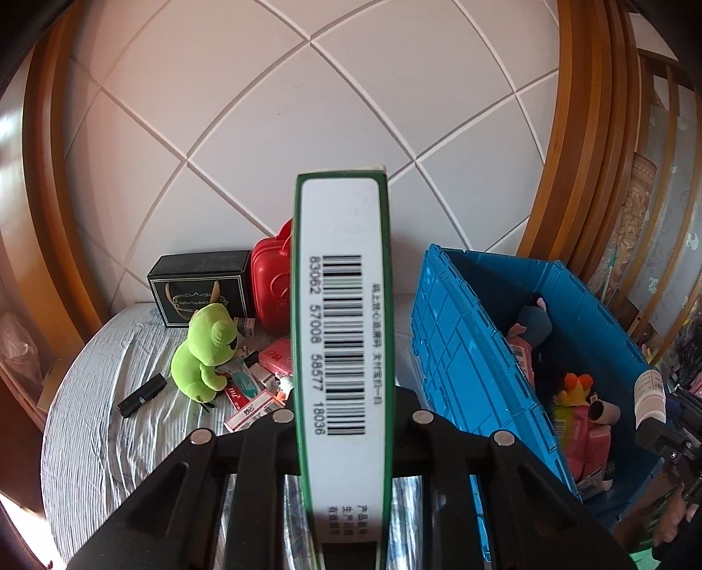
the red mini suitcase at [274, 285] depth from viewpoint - 0.583 m
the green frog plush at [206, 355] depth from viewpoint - 0.450 m
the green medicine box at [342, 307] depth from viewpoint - 0.066 m
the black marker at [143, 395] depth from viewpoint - 0.454 m
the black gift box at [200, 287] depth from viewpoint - 0.606 m
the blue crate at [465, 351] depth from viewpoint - 0.362 m
